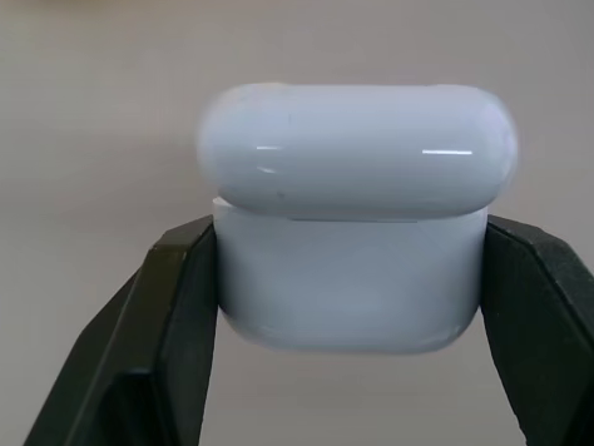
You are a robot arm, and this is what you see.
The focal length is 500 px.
Range to the surface at (409, 157)?
A) 7.4cm
B) 14.3cm
C) 3.8cm
Answer: A)
Is the surface at (104, 365) nearer to the camera than the white case seen at (354, 231), or the other way round?
A) the white case seen at (354, 231)
B) the surface at (104, 365)
Answer: B)
Judging from the image, how far is the white case seen at (354, 231) from the surface at (291, 285)?
Answer: 1.5cm
What's the extra depth of the surface at (486, 273) beyond the surface at (129, 301)?
A) 1.0cm
B) 2.0cm
Answer: B)
Let me know the depth of the surface at (359, 262).
A) 14.1cm
B) 8.7cm
C) 22.9cm
Answer: B)
At what distance from the camera does the surface at (196, 288) appear?
A) 2.8cm
B) 4.7cm
C) 7.8cm
Answer: C)
